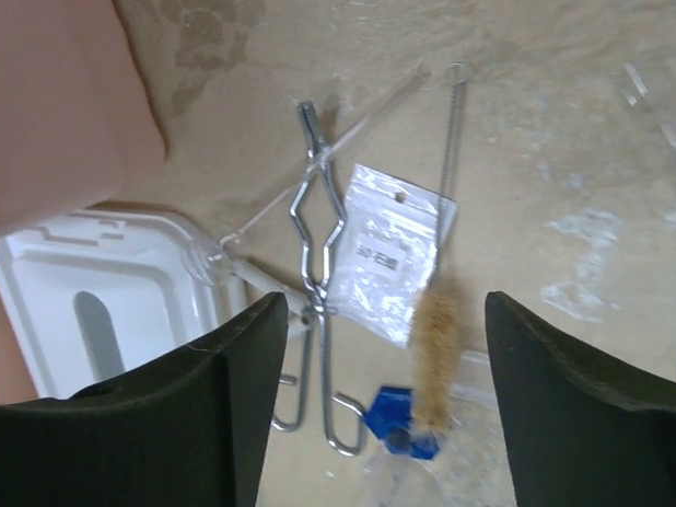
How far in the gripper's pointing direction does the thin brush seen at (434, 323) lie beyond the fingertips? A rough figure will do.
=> 5 cm
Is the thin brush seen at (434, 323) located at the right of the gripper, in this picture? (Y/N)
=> Y
